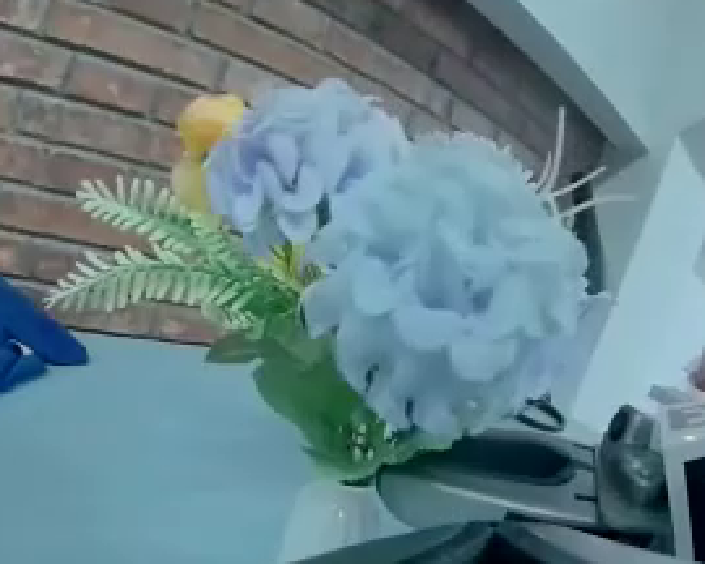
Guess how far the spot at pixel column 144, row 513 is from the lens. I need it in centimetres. Roughly 28.9 cm
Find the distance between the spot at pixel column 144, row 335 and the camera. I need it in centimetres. Roughly 58.9 cm
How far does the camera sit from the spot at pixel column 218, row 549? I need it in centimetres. Roughly 27.2 cm
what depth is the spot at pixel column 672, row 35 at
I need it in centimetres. Roughly 68.5 cm
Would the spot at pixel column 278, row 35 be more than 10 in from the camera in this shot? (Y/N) Y
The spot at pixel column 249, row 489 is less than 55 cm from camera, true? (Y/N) Y
